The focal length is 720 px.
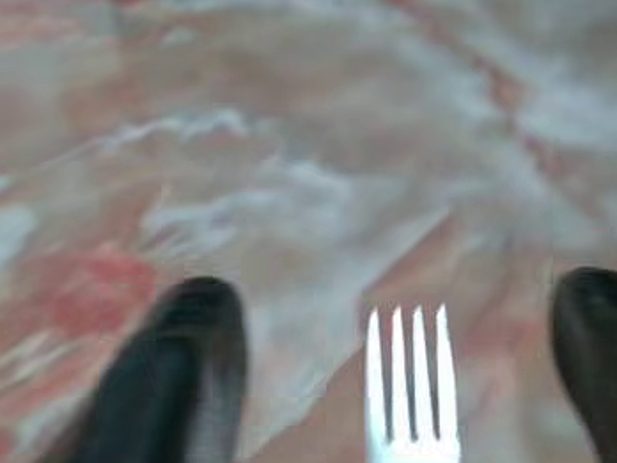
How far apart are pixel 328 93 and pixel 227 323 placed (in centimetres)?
25.8

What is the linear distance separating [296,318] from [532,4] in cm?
27.8

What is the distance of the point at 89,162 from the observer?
0.985 ft

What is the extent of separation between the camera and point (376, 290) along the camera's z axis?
9.09 inches

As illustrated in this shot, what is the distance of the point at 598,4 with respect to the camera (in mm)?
407

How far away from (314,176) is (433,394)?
11.5 cm

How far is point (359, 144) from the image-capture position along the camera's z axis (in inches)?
11.82

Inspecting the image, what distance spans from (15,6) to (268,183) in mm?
264

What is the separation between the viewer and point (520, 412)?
19.1cm

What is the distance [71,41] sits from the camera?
1.315ft

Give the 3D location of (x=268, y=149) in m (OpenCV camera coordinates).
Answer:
(-0.017, -0.034, 0.300)

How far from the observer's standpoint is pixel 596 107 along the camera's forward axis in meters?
0.316

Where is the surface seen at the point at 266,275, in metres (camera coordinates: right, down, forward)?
(-0.014, 0.015, 0.239)

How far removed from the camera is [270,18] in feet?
1.346

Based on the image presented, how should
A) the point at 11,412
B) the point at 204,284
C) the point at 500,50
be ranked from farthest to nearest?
the point at 500,50 → the point at 11,412 → the point at 204,284

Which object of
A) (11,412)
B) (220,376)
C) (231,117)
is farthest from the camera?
(231,117)

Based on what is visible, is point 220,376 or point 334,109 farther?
point 334,109

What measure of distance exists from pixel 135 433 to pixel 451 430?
5.36 inches

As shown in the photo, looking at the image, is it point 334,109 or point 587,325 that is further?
point 334,109

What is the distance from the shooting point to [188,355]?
0.075 m

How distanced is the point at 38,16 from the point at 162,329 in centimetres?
40.4

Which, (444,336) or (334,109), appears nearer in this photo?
(444,336)

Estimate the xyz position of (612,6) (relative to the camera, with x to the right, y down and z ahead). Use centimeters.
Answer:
(17.2, -12.8, 40.4)
